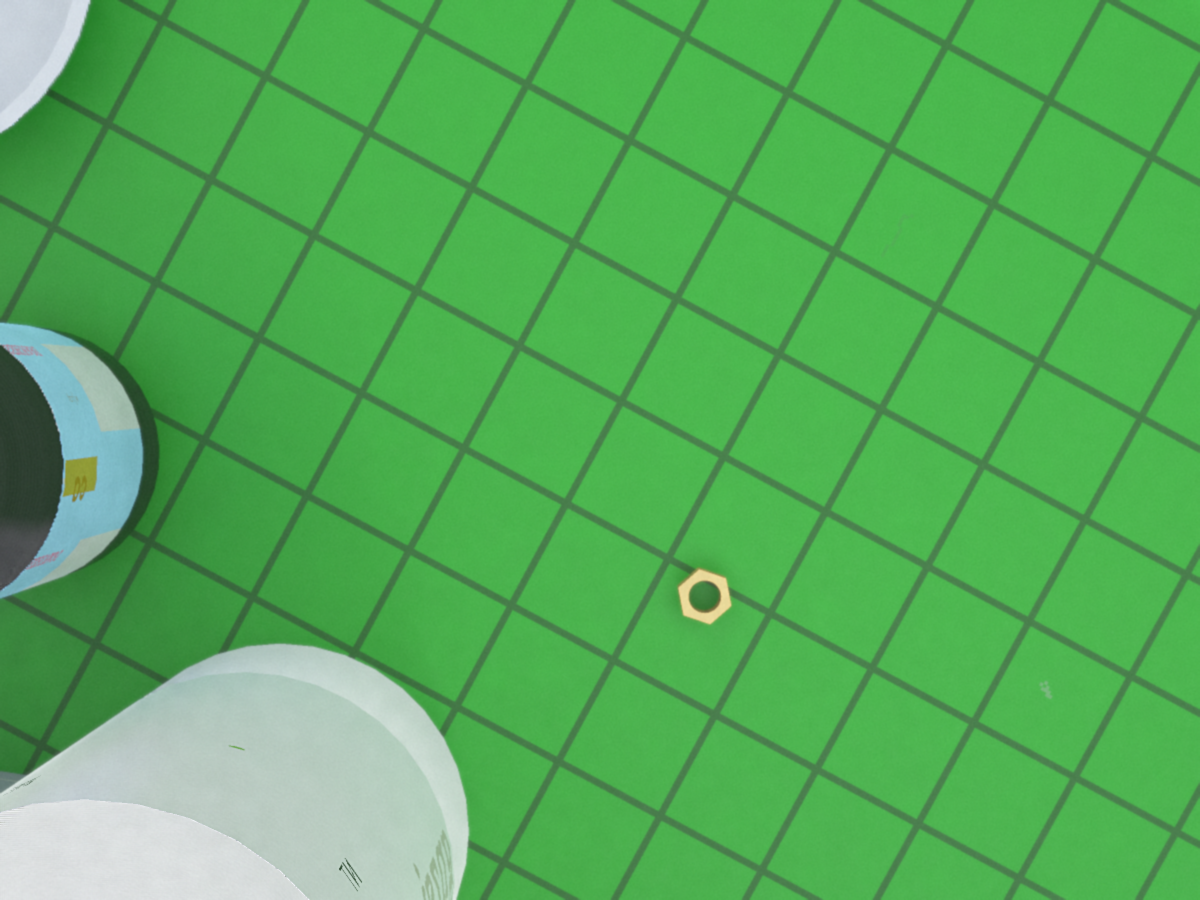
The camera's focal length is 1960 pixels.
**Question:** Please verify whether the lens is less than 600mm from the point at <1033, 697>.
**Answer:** Yes

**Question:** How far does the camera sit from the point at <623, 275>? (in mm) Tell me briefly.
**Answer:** Roughly 393mm from the viewpoint.

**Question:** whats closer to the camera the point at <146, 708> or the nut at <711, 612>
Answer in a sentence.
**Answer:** The point at <146, 708> is the nearer one.

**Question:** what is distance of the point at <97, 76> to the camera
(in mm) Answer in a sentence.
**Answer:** The point at <97, 76> sits about 392mm away.

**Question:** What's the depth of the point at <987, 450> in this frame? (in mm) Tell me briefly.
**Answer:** 394mm, roughly.

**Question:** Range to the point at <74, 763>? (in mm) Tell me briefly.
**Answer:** 275mm or so.

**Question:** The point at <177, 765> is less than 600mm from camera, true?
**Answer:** Yes

